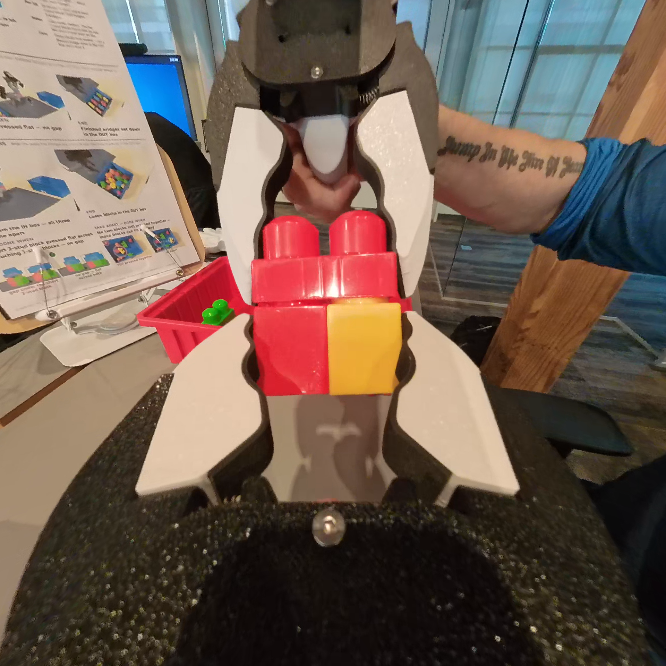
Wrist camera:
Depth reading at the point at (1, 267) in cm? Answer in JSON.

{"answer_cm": 36.5}

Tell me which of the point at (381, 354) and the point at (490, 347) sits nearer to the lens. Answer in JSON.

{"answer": "point at (381, 354)"}

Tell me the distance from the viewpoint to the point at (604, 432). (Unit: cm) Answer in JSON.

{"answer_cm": 43.0}

